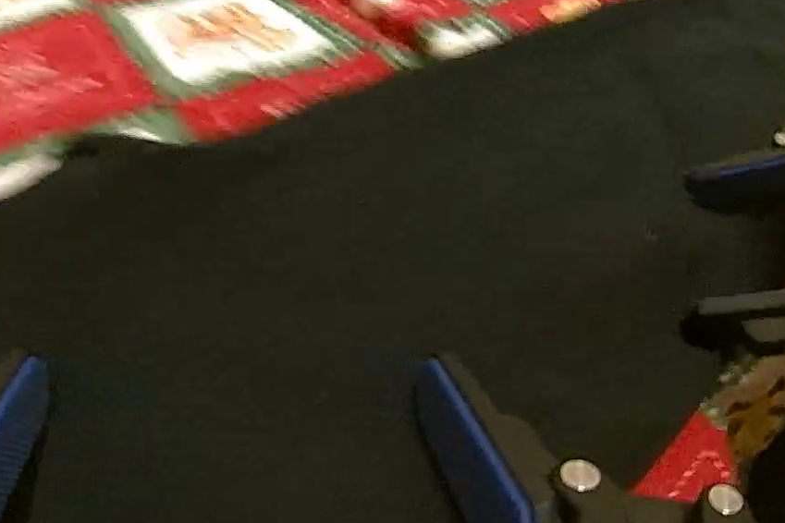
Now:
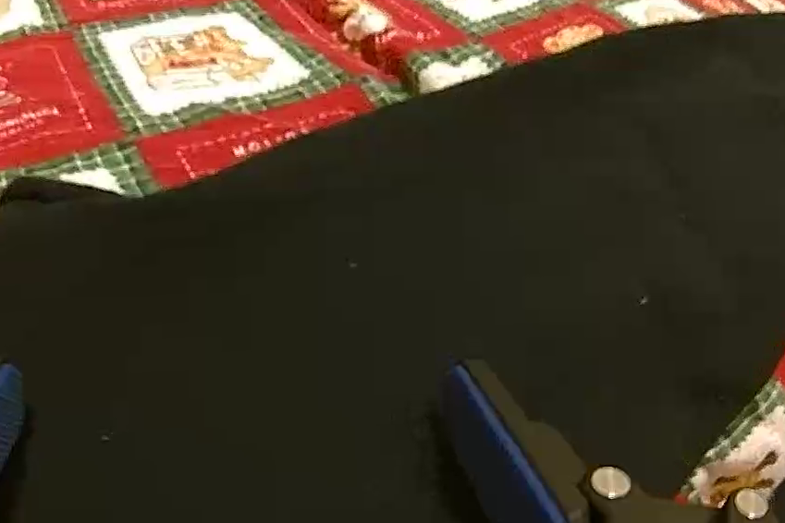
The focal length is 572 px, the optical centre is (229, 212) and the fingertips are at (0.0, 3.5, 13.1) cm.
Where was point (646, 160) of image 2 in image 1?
[643, 113]
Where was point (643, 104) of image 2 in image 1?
[642, 68]
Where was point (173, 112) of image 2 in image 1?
[204, 78]
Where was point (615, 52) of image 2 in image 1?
[611, 19]
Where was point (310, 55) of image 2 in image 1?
[326, 25]
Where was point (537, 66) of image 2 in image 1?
[539, 33]
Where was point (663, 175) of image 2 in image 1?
[660, 127]
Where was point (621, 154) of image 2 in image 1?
[620, 108]
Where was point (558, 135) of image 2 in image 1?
[561, 90]
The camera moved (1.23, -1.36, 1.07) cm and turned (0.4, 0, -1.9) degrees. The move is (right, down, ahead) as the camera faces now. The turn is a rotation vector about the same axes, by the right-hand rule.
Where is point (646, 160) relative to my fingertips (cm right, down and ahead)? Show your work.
Match in image 1: (643, 113)
Lens distortion: too large to triangulate
Estimated depth ≈ 16.2 cm
Right of the camera ≈ 14.8 cm
Down from the camera ≈ -1.8 cm
Offset = (right, down, depth) - fingertips = (14.8, -1.8, 16.2) - (0.0, 3.5, 13.1) = (14.8, -5.3, 3.1) cm
Between the fingers? no
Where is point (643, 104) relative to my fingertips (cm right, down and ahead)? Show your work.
Match in image 1: (642, 68)
Lens distortion: too large to triangulate
Estimated depth ≈ 17.8 cm
Right of the camera ≈ 16.3 cm
Down from the camera ≈ -4.2 cm
Offset = (right, down, depth) - fingertips = (16.3, -4.2, 17.8) - (0.0, 3.5, 13.1) = (16.3, -7.7, 4.7) cm
Between the fingers? no
